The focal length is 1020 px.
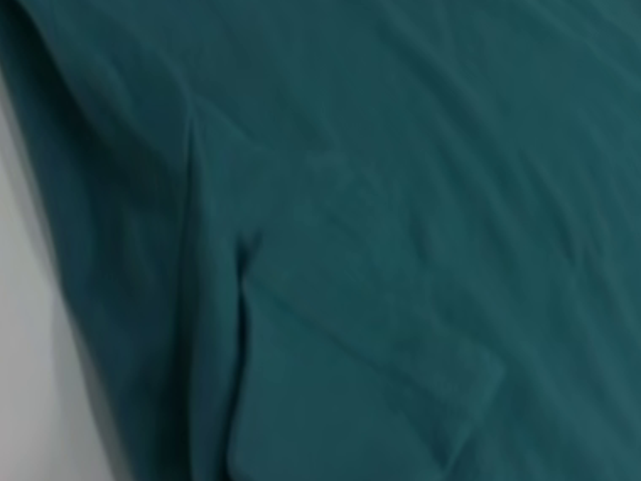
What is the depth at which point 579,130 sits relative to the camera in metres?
0.460

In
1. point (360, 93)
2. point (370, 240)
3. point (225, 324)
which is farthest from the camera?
point (360, 93)

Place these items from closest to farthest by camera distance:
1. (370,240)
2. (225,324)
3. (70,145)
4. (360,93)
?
1. (225,324)
2. (70,145)
3. (370,240)
4. (360,93)

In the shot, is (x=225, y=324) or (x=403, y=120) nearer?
(x=225, y=324)

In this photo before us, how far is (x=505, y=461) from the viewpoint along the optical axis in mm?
294

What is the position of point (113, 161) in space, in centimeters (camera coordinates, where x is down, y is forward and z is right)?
(-2.1, 27.4, -5.4)

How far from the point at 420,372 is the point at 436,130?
12.9 cm

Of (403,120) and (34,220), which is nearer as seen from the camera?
(34,220)

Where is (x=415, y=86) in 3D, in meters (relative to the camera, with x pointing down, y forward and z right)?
(-0.061, 0.405, 0.038)

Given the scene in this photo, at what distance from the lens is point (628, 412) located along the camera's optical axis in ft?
1.137

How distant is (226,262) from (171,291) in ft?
0.051

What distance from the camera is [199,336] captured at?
238 millimetres

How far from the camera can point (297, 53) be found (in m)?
0.376

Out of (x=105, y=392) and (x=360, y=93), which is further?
(x=360, y=93)

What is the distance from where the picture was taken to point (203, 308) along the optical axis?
0.804ft

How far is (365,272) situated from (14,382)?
116mm

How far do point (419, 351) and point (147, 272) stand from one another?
8.6 cm

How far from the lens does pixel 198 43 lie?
348mm

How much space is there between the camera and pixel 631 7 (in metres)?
0.596

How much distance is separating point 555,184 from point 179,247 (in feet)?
0.669

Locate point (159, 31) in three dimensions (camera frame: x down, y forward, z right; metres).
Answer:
(-0.069, 0.341, -0.053)

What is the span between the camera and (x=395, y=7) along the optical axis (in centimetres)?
43.7

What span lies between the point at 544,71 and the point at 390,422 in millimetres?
255
